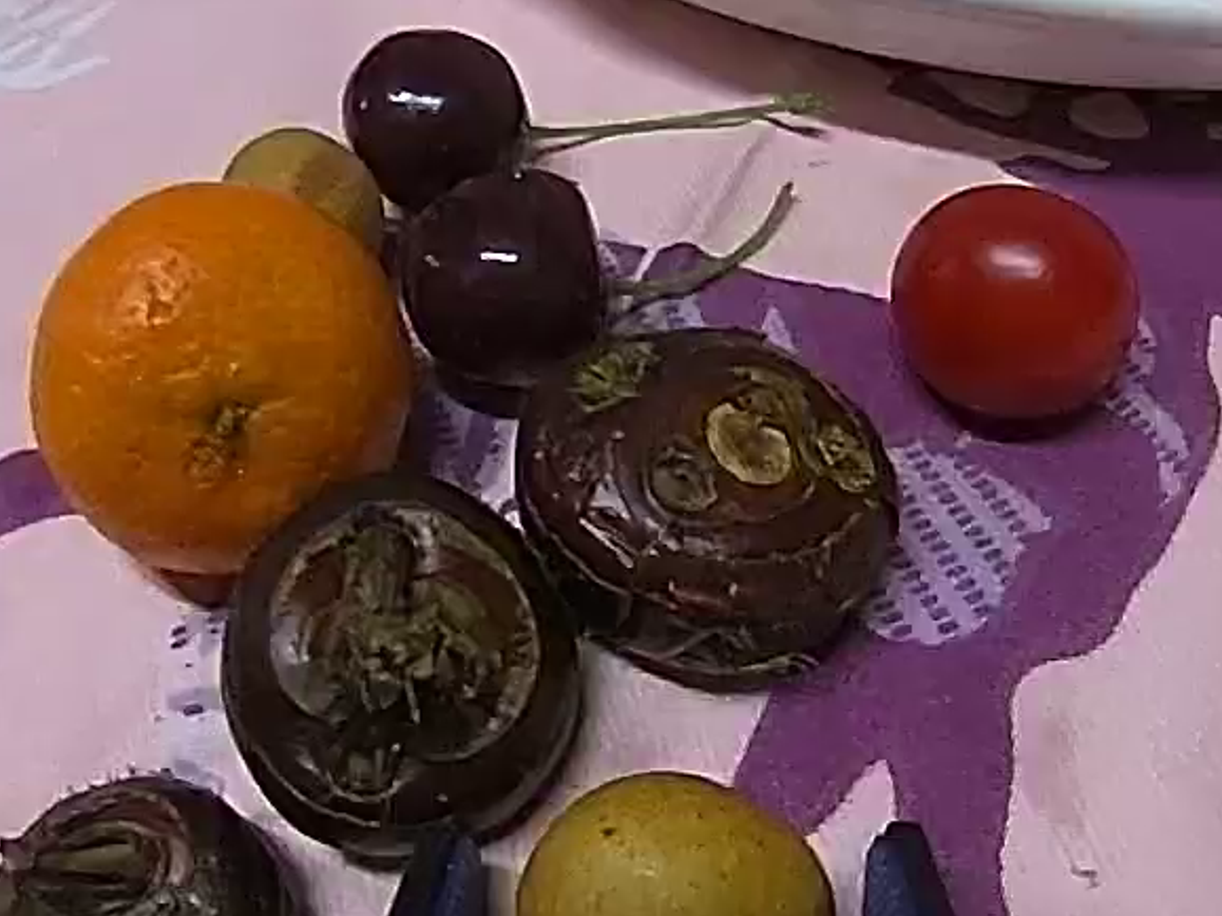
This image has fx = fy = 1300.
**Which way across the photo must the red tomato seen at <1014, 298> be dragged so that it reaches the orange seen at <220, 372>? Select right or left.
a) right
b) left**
b

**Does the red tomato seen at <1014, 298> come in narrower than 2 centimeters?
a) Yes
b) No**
b

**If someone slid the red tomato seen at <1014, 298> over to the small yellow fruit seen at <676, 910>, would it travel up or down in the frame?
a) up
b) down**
b

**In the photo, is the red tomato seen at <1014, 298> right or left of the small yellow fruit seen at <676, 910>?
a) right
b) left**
a

